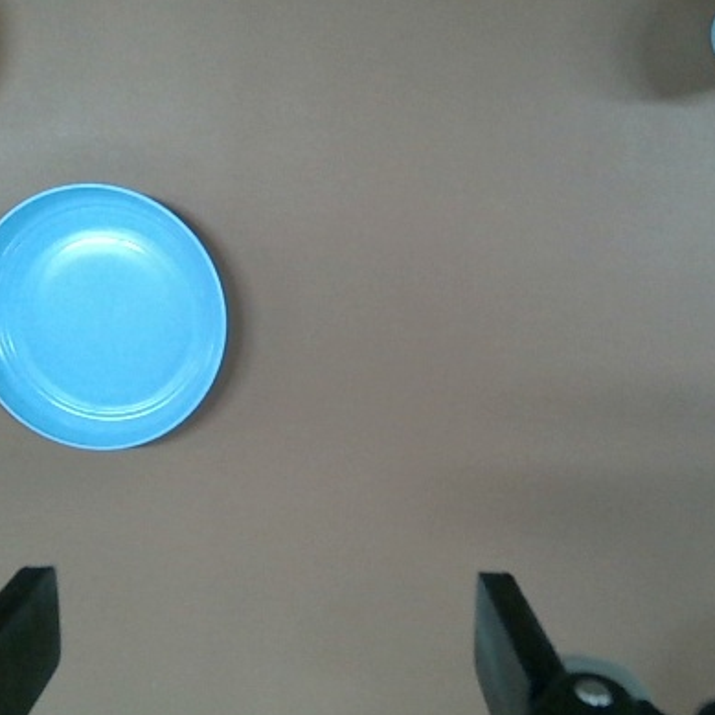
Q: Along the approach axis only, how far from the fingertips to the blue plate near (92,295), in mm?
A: Roughly 388 millimetres
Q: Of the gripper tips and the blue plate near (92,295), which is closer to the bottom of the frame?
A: The gripper tips
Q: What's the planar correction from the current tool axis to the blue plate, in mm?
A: Left 160 millimetres / up 42 millimetres
